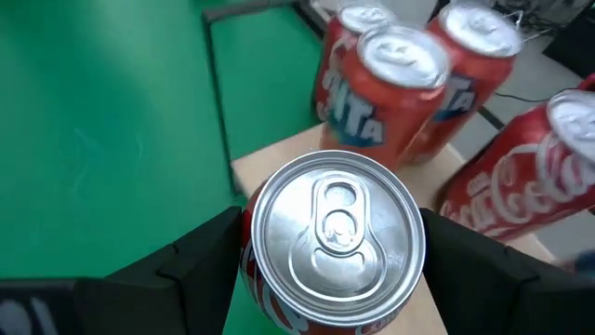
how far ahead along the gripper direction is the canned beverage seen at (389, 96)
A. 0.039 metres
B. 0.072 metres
B
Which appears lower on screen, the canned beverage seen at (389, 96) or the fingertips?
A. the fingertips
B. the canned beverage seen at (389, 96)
A
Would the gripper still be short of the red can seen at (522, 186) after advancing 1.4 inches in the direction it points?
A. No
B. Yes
B
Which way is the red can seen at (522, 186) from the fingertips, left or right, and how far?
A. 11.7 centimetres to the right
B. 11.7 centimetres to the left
A
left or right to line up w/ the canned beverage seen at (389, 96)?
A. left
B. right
B
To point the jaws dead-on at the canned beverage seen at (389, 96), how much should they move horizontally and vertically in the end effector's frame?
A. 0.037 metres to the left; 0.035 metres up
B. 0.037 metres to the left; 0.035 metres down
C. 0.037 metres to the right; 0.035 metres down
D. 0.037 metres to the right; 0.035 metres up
D
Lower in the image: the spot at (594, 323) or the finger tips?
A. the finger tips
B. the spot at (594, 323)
B
